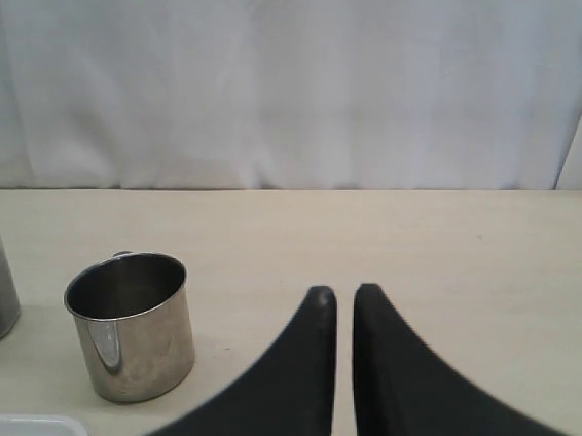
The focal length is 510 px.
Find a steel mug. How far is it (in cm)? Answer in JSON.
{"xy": [126, 302], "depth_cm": 41.9}
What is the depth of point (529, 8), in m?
0.61
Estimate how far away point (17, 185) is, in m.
0.73
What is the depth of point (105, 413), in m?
0.37
